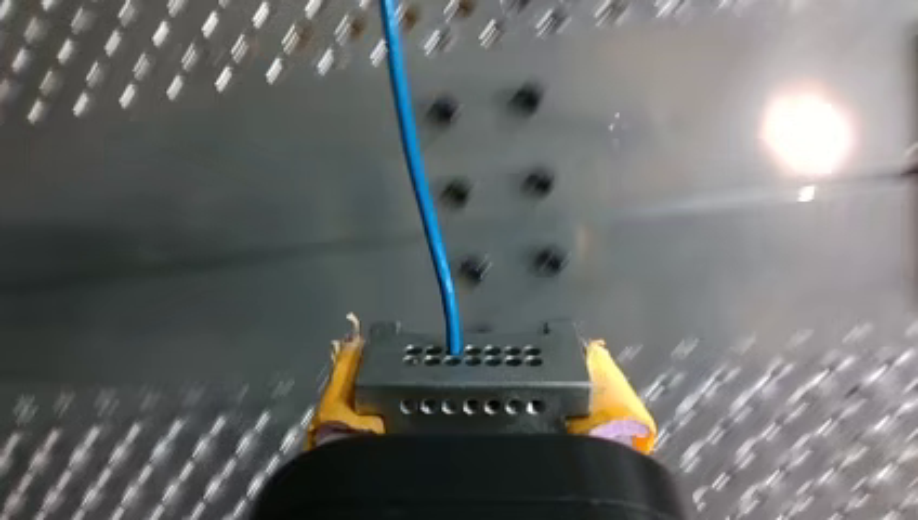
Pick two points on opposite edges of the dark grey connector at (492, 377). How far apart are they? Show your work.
True size ≈ 4.0 cm
Opposite edges: (356, 377), (587, 377)
Apparent size = 587 - 356 = 231 px
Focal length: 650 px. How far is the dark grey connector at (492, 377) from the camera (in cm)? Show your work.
Distance from the camera = focal length × true size / apparent size = 650 × 4.0 / 231 = 11.3 cm
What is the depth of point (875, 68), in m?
0.215
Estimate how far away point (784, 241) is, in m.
0.230
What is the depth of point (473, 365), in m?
0.117
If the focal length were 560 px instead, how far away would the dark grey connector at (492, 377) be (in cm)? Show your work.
Distance from the camera = focal length × true size / apparent size = 560 × 4.0 / 231 = 9.7 cm
